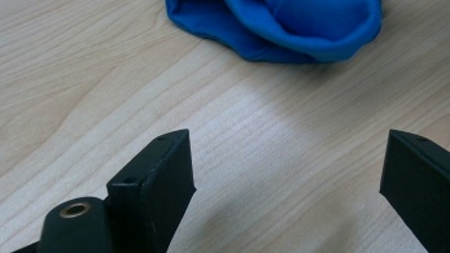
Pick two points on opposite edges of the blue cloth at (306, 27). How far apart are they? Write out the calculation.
Real span ~ 10.8 cm
Endpoints: (182, 27), (379, 27)
Span in pixels = 379 - 182 = 197 px
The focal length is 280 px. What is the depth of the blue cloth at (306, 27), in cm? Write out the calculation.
Distance from the camera = focal length * real span / span in pixels = 280 * 10.8 / 197 = 15.4 cm
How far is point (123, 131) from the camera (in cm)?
13.3
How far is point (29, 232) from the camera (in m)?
0.110
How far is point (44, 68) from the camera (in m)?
0.150
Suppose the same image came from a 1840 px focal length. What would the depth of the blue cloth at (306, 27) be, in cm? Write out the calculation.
Distance from the camera = focal length * real span / span in pixels = 1840 * 10.8 / 197 = 100.9 cm
